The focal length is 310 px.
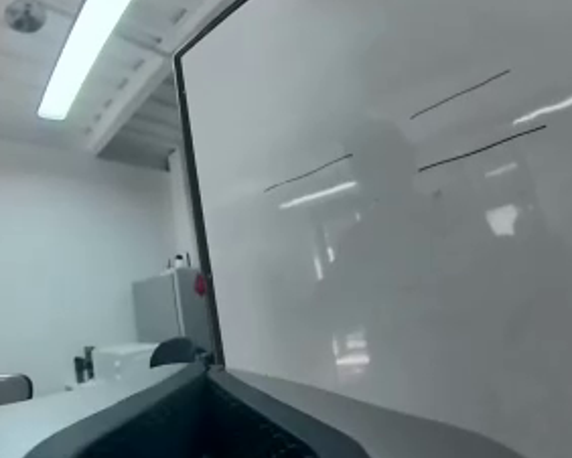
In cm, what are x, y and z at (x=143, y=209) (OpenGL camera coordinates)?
(-142.9, 18.7, -284.8)

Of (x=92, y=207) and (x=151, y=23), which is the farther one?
(x=92, y=207)

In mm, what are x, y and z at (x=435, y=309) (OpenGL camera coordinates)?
(153, -81, -308)

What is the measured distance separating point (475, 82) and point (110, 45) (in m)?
2.25

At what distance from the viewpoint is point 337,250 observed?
14.37 inches

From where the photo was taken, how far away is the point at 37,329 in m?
1.81

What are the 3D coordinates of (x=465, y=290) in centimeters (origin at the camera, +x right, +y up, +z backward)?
(17.9, -6.1, -29.5)

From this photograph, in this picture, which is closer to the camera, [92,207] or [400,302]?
[400,302]

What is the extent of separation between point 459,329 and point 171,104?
9.246 ft

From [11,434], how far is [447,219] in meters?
0.35

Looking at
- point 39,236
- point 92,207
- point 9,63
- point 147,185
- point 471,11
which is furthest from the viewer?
point 147,185

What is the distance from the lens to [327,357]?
359mm

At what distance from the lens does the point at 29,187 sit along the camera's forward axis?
1972 mm

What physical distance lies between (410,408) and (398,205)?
0.22 metres

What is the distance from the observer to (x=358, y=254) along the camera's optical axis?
35.3 centimetres

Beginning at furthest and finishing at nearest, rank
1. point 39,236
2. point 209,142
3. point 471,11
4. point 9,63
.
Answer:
1. point 39,236
2. point 9,63
3. point 209,142
4. point 471,11

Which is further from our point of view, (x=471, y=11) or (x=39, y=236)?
(x=39, y=236)

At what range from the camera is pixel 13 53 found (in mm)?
1347

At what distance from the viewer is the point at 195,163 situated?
0.50m

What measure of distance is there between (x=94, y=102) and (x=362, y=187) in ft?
8.70

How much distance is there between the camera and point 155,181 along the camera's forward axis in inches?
120.43

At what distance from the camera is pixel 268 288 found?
408 mm

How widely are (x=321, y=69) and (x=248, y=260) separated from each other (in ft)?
0.92
